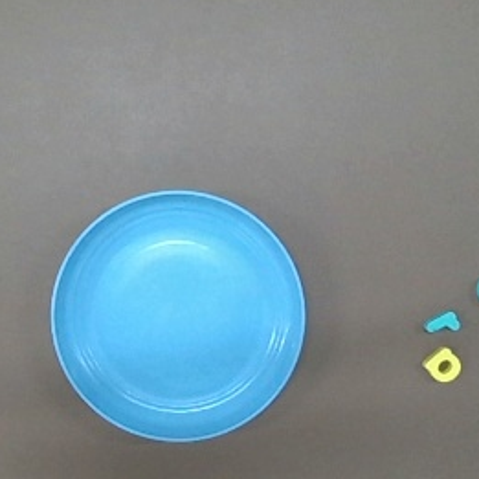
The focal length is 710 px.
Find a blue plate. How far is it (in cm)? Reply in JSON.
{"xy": [180, 312], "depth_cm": 56.9}
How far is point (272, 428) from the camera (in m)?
0.585
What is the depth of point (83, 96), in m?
0.558
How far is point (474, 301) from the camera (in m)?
0.570
